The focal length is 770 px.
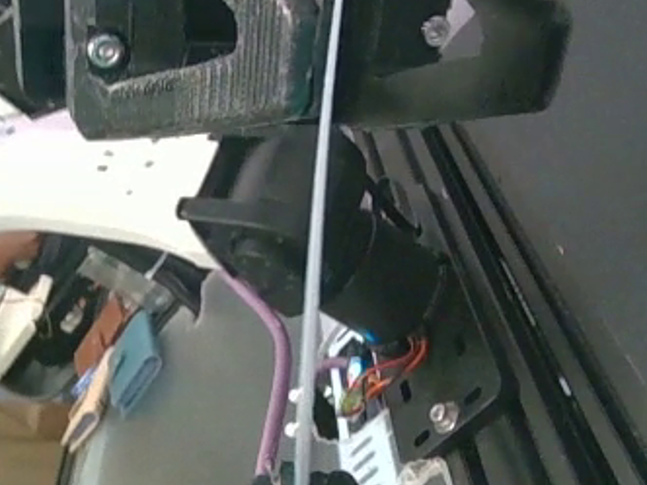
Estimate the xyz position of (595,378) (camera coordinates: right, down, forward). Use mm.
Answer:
(116, 58, 332)

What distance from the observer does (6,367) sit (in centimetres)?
133.0

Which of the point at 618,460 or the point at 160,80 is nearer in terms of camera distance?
the point at 160,80

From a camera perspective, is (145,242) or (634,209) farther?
(145,242)

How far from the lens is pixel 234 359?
24.85 inches

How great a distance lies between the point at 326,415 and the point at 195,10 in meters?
0.36

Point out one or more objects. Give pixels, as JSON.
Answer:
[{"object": "card", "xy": [318, 224]}]

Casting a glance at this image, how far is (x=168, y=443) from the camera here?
66.0 centimetres

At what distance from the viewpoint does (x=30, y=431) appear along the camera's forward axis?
2797mm

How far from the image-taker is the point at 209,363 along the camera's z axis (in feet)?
2.21

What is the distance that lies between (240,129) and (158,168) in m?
0.29

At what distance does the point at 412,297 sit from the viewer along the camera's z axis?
16.38 inches

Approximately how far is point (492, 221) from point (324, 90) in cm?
36.5

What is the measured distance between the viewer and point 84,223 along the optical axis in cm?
42.3

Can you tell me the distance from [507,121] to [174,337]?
1.410ft

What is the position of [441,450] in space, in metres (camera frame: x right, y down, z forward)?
(0.057, 0.101, 0.374)

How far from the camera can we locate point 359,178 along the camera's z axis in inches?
15.09

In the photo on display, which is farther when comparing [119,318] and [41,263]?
[41,263]
